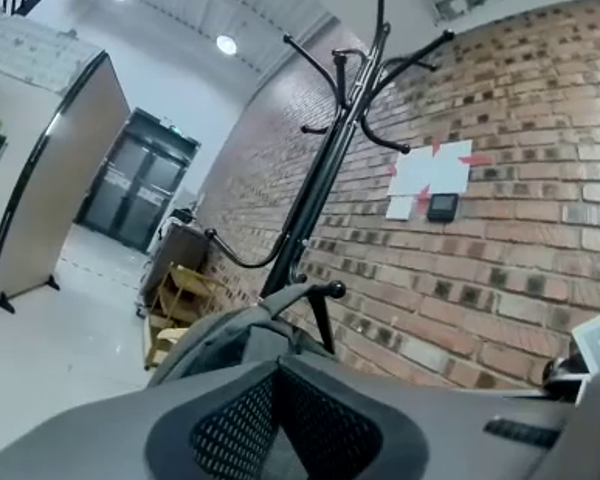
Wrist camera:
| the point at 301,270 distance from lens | 107 cm |
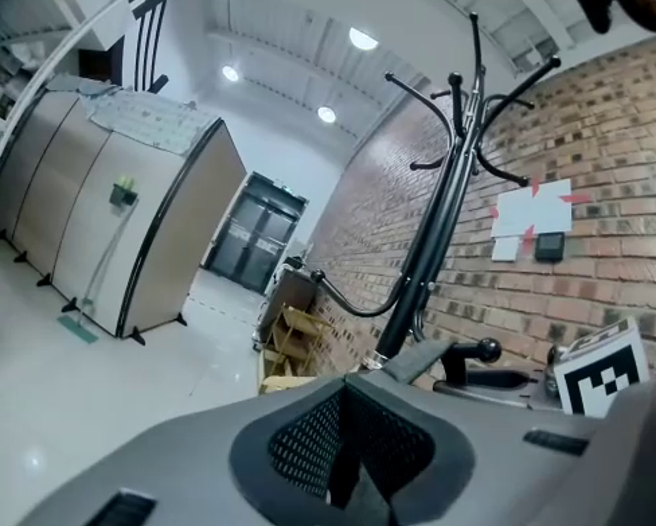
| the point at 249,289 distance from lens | 485 cm |
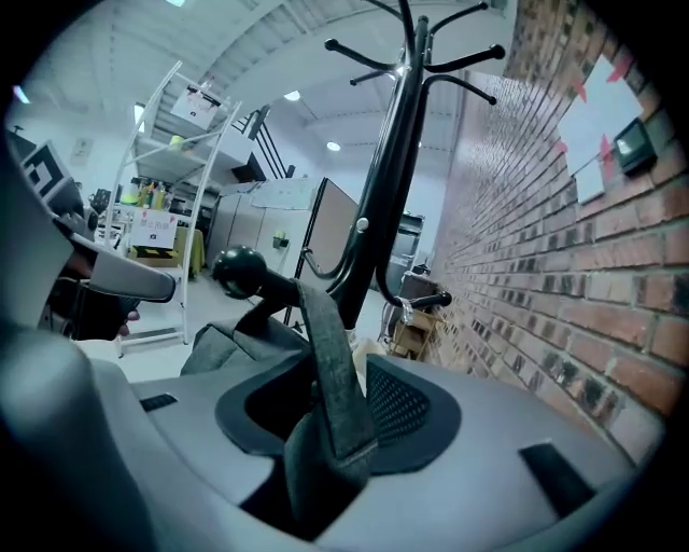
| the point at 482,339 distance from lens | 54 cm |
